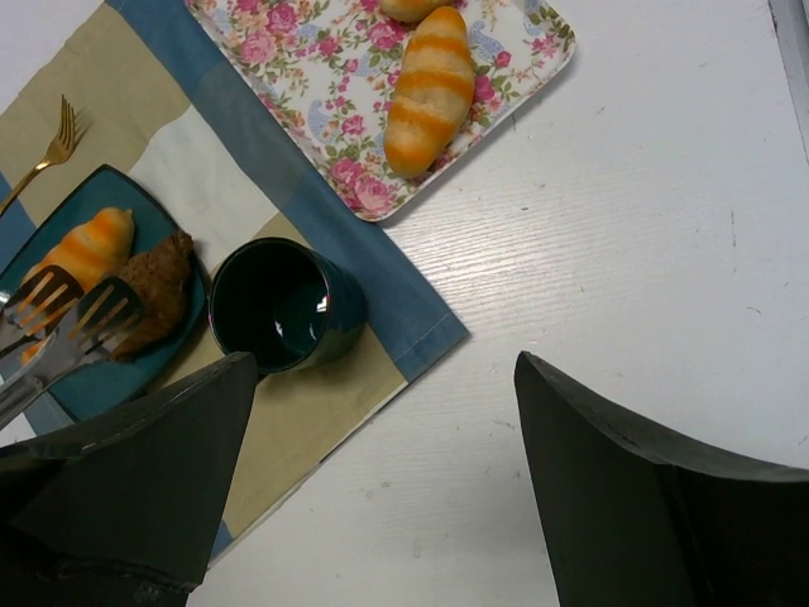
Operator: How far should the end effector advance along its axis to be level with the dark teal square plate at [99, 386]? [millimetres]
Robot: The dark teal square plate at [99, 386]: 135 millimetres.
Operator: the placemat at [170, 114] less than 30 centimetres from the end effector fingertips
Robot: no
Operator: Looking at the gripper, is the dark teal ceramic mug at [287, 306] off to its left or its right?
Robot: Left for the dark teal ceramic mug at [287, 306].
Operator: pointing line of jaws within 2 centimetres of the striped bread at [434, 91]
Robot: no
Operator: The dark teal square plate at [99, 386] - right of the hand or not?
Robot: no
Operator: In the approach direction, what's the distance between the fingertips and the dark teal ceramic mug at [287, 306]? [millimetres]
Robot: Estimated 174 millimetres.
